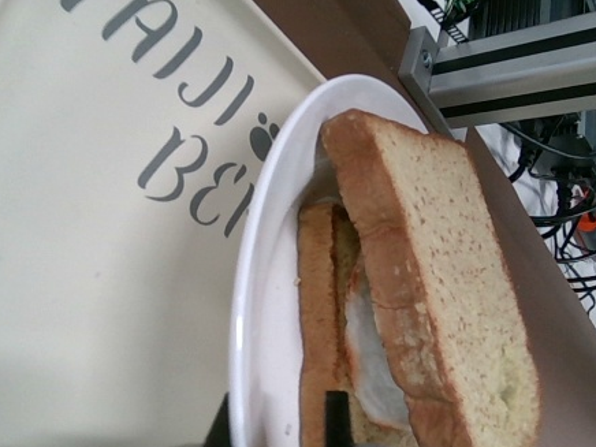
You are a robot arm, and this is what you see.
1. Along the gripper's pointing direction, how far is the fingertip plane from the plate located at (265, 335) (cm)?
1.1cm
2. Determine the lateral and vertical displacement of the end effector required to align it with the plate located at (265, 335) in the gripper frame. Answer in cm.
left: 0.7cm, up: 2.4cm
